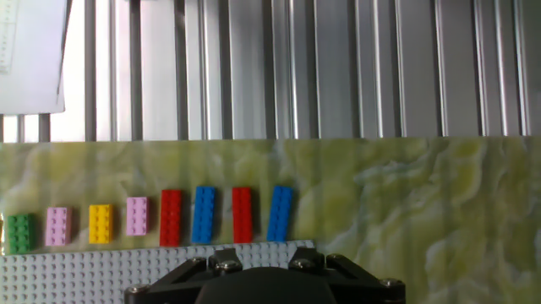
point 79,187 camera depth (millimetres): 332
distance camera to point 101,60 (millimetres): 342
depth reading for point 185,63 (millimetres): 346
